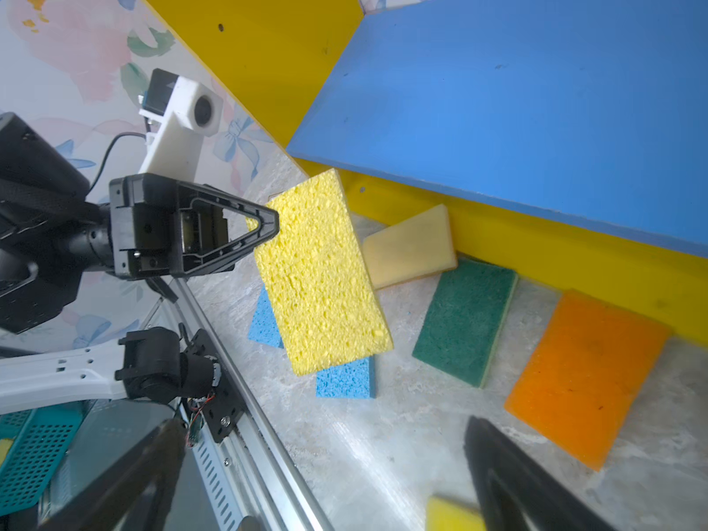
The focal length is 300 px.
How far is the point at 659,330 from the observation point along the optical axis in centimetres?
25.2

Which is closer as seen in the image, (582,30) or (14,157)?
(14,157)

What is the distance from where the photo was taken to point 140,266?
7.44 inches

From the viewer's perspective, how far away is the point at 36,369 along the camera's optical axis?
1.051 feet

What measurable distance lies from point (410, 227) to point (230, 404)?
360 millimetres

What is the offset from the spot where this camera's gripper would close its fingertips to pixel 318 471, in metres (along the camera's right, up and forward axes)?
(-0.032, -0.178, 0.256)

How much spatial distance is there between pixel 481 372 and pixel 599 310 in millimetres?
107

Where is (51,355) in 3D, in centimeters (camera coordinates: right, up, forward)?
(-38.4, -10.7, 33.8)

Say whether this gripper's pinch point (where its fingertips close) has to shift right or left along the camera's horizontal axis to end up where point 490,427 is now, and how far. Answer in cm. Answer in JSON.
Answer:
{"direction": "right", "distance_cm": 4.8}

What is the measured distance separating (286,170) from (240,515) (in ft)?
1.798

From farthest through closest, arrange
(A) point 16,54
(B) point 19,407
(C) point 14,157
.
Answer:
(A) point 16,54 → (B) point 19,407 → (C) point 14,157

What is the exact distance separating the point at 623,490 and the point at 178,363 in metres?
0.483

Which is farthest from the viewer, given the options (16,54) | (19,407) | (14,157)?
(16,54)

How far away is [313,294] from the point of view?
0.207 metres

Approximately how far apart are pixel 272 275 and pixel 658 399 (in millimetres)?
306

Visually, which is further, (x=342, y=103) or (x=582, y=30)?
(x=342, y=103)

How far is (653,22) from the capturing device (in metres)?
0.210

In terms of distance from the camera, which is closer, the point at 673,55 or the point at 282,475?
the point at 673,55

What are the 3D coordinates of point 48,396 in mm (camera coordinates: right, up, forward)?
(-374, -150, 324)

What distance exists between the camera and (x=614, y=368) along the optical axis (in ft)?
0.836

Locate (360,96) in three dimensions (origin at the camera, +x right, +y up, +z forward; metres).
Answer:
(0.005, 0.177, 0.334)

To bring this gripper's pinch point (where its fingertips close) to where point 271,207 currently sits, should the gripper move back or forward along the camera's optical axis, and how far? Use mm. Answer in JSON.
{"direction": "forward", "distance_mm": 113}

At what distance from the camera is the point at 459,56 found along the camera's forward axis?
0.282 meters

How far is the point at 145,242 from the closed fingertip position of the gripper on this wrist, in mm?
173

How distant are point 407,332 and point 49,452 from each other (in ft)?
2.730

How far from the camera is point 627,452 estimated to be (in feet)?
0.816

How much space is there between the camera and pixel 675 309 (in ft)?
0.850
